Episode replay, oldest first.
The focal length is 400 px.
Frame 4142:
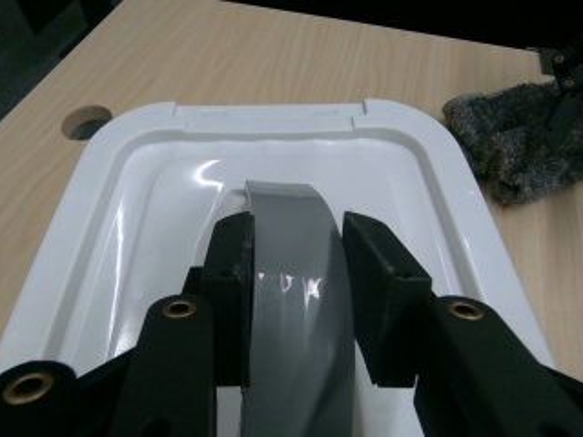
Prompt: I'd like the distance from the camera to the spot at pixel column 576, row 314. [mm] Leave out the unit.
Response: 284

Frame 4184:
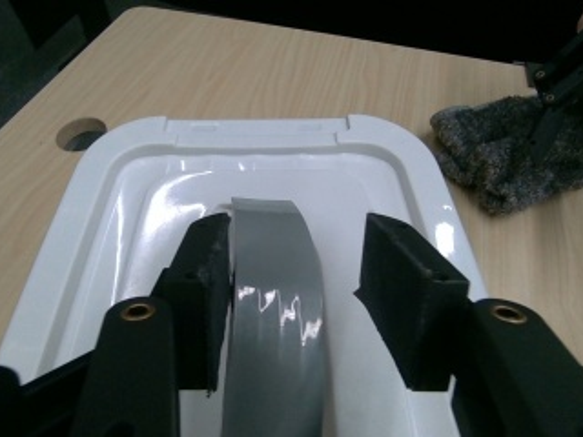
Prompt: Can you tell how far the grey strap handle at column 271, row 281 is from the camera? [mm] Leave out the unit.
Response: 92

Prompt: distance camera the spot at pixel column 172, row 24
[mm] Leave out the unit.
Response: 500

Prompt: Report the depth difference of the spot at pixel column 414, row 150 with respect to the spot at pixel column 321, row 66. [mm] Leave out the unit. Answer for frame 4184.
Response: -265

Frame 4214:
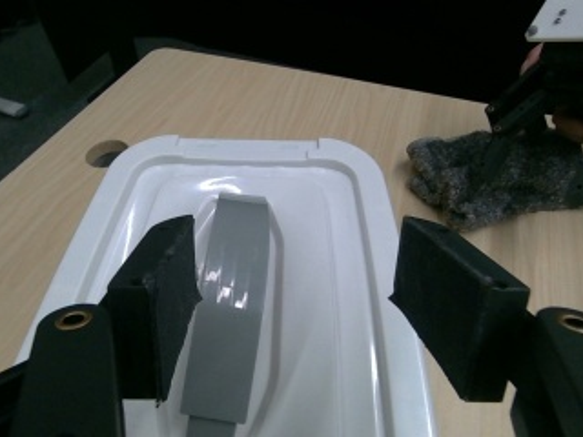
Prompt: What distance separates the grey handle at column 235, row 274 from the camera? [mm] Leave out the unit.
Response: 150

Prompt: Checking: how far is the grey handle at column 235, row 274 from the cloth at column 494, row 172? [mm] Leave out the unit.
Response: 292

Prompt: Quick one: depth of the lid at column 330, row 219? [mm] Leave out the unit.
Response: 222

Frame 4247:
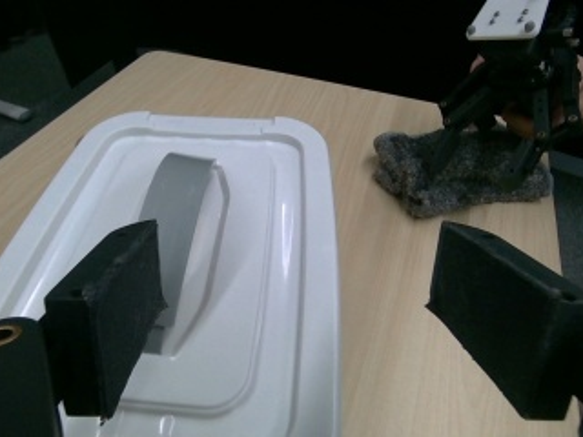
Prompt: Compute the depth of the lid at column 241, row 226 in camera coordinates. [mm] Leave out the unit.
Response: 214

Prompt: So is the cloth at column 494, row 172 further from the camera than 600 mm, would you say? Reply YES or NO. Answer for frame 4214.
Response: NO

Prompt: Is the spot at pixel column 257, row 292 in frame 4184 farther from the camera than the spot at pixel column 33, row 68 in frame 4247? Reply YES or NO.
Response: NO

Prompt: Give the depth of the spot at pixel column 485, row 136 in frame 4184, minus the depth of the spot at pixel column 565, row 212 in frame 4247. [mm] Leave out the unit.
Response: -1024

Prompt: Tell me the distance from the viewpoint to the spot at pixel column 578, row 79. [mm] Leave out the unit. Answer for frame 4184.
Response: 292

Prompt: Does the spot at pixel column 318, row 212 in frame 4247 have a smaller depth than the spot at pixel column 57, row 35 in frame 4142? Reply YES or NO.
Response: YES

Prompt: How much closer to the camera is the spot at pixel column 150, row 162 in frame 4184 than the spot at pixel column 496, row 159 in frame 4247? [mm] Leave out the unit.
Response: 227

